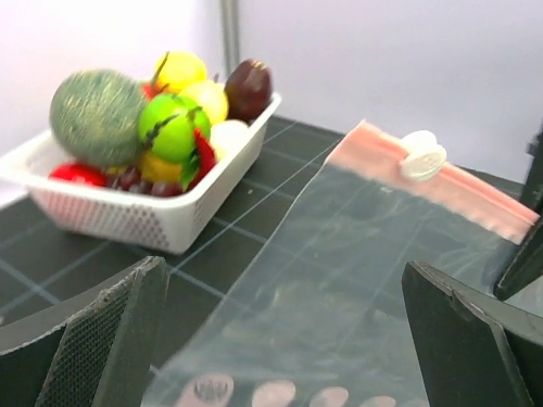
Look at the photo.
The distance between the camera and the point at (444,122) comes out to 740 mm.
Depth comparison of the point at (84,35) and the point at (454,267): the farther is the point at (84,35).
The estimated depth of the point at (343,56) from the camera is 799 mm.
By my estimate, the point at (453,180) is 153 mm from the camera.
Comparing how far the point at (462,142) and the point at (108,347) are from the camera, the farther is the point at (462,142).
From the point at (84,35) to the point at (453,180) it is 679 mm.
